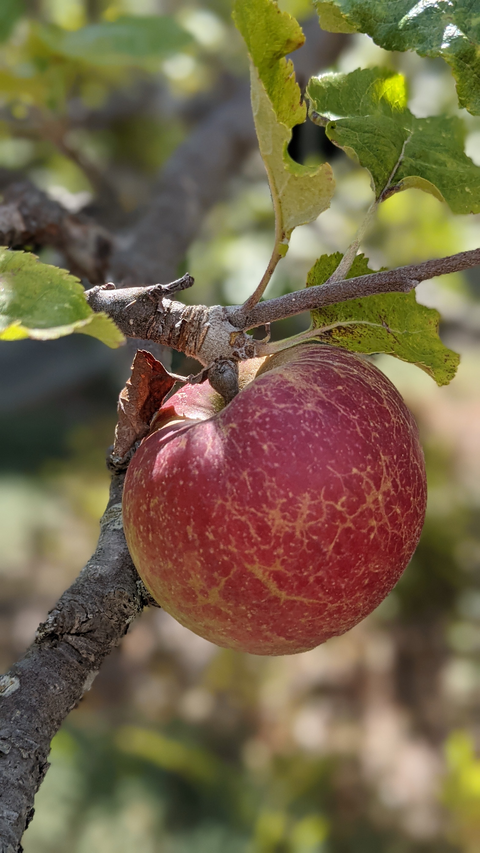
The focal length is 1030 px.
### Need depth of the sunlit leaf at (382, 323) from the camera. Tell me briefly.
It's about 24.9 cm away.

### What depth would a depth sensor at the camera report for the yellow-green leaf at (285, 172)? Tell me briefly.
The depth is 22.0 cm.

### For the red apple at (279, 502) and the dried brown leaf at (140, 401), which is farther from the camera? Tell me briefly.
The farther one is the dried brown leaf.

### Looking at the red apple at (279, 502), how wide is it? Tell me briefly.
Looks like 7.1 cm.

